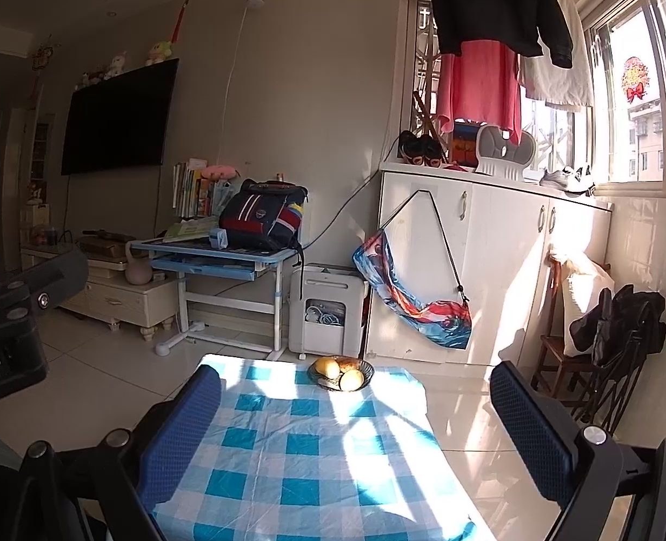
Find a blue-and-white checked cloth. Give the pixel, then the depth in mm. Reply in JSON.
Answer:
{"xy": [302, 459], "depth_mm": 455}

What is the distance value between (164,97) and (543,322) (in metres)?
2.479

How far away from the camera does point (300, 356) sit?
5.347 ft

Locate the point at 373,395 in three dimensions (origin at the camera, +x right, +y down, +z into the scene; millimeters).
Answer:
(80, 258, 647)

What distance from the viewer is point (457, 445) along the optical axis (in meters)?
1.034

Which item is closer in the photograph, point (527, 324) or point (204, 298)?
point (527, 324)

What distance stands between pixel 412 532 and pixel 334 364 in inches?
17.05

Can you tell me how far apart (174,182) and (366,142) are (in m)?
1.030

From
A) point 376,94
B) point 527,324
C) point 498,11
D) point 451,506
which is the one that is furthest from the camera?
point 376,94

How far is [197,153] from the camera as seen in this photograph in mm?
1744

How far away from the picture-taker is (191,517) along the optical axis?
0.304 meters

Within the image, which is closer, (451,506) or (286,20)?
(451,506)

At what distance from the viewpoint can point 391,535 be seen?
1.009 feet

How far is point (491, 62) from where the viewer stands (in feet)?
3.886

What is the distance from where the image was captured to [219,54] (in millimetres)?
1599

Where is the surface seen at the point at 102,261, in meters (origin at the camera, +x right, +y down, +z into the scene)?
(-1.346, -0.057, 1.596)

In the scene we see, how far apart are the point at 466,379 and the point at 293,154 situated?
145.6cm

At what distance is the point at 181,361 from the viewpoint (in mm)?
1486
